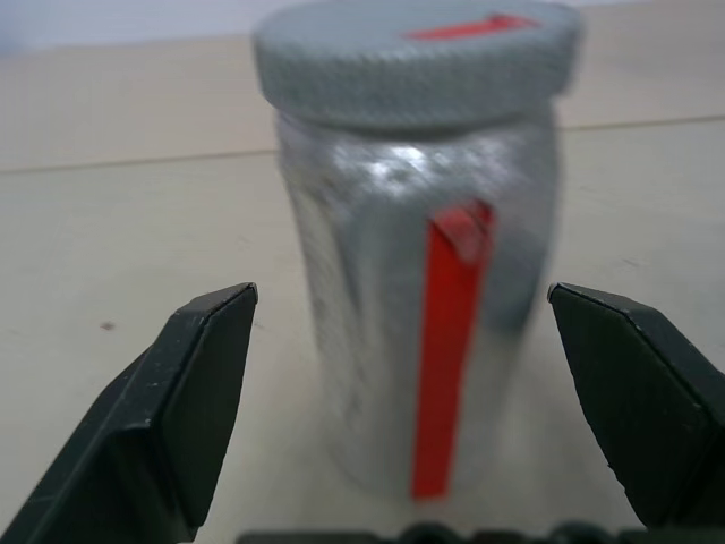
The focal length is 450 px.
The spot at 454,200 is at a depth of 66 mm.
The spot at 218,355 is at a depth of 75 mm.
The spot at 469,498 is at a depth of 112 mm.
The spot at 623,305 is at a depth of 80 mm.
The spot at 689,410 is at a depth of 60 mm.
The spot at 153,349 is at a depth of 67 mm.
